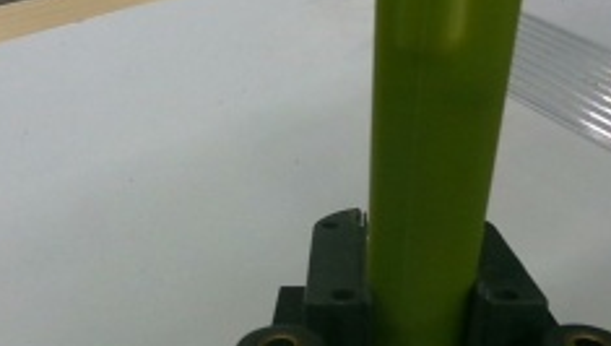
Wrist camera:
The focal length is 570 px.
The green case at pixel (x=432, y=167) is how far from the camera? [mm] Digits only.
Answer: 70
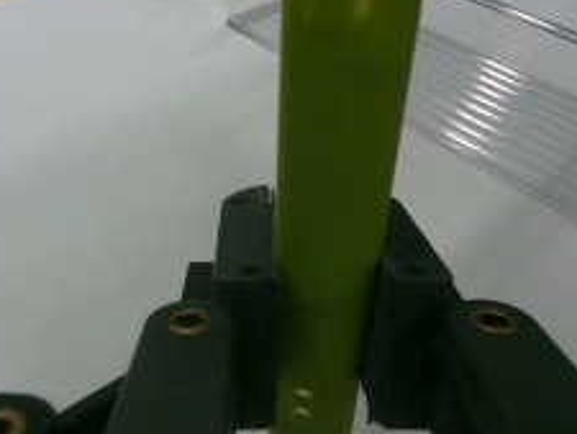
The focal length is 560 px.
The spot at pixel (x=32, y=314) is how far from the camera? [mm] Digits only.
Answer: 192
